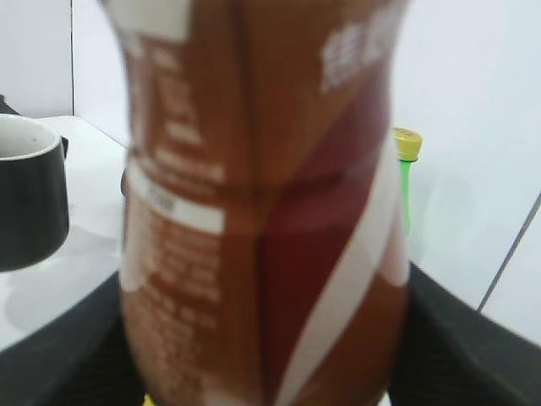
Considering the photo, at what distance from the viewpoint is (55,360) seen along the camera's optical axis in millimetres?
67

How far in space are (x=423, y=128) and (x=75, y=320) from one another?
449 mm

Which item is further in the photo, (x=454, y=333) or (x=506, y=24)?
(x=506, y=24)

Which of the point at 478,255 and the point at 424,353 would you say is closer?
the point at 424,353

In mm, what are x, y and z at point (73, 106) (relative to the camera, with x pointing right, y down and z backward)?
(-422, -173, -885)

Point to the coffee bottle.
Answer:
(254, 204)

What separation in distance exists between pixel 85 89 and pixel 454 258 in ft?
2.464

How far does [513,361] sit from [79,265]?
505 mm

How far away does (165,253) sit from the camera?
0.064 m

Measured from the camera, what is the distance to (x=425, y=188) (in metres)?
0.481

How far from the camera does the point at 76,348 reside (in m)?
0.071

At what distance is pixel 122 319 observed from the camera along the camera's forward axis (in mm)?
84

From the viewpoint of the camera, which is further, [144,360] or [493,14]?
[493,14]

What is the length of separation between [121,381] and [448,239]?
0.455 meters

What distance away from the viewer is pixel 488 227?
444mm

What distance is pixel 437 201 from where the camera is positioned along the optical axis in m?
0.474

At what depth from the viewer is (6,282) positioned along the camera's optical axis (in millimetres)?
452

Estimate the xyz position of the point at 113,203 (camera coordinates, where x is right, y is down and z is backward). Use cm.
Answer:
(-23.2, 2.3, -60.9)
